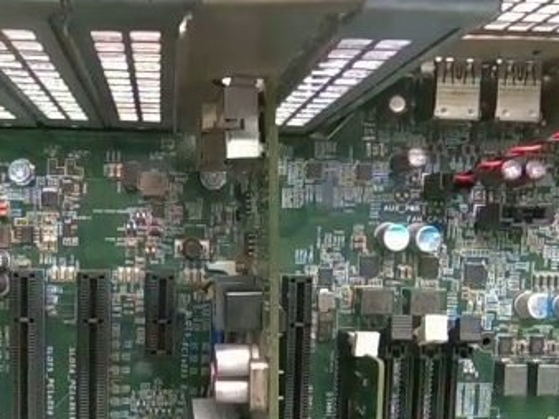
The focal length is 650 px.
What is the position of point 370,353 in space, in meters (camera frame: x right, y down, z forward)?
(0.026, 0.041, 0.188)

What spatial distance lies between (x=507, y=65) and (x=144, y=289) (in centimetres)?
12.3

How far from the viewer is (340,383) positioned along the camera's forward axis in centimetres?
20.2

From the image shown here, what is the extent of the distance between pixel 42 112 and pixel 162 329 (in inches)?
2.81

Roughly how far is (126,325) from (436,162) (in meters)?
0.109

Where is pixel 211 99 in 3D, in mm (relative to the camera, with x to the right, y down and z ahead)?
(-16, -25, 154)

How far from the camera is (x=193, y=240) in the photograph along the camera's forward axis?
0.199 metres

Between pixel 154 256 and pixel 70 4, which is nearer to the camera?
pixel 70 4

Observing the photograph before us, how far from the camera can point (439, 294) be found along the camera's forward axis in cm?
21.0

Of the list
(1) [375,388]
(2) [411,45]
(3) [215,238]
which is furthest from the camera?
(3) [215,238]

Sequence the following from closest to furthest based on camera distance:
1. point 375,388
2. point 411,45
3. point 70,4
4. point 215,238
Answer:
point 70,4, point 411,45, point 375,388, point 215,238

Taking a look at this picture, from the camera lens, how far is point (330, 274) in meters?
0.207

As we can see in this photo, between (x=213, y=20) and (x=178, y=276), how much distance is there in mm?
110

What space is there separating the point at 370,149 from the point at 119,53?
109mm

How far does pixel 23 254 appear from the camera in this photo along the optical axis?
190mm

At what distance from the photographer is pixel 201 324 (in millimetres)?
199

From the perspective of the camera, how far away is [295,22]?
10.3cm

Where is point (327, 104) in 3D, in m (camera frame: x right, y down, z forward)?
(0.011, -0.025, 0.165)

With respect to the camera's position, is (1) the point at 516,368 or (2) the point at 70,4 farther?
(1) the point at 516,368

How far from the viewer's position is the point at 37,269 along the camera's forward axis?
0.190 meters

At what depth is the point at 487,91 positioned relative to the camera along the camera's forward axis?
0.203 meters

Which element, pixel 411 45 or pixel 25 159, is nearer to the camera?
pixel 411 45

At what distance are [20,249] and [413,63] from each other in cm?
12.6
